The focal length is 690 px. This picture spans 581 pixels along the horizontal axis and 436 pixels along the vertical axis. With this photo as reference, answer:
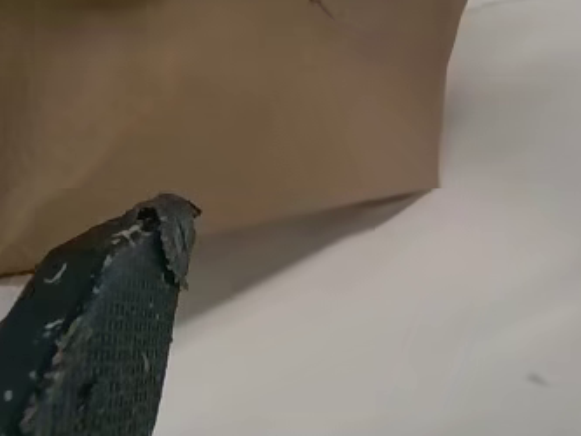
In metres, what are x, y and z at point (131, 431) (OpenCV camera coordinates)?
(-0.017, 0.024, 0.081)

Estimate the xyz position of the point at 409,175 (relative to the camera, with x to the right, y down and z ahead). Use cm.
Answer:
(4.9, -1.8, 28.2)

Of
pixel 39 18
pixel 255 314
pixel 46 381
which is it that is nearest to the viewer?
pixel 46 381

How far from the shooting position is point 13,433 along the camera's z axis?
0.061m

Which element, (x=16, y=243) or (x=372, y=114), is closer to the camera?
(x=16, y=243)

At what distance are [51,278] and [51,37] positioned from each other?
0.321ft

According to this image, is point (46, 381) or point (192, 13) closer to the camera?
point (46, 381)

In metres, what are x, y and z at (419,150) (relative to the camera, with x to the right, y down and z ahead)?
(0.054, -0.028, 0.283)

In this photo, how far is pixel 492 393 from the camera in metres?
0.230

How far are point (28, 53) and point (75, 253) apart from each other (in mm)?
92

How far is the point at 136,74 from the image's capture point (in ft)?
0.564

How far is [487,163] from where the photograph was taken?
31.9cm

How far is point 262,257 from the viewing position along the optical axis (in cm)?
26.5

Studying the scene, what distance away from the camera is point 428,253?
0.905 ft

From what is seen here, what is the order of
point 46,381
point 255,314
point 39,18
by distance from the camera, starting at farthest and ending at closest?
point 255,314
point 39,18
point 46,381

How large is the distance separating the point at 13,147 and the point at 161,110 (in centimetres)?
3.7

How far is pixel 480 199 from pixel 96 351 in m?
0.251

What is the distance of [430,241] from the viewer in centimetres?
28.1

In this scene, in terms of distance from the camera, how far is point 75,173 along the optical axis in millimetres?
167

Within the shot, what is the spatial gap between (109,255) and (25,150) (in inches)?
3.58

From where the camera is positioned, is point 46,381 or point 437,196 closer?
point 46,381

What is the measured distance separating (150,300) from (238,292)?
166mm

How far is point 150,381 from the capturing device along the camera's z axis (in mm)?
88
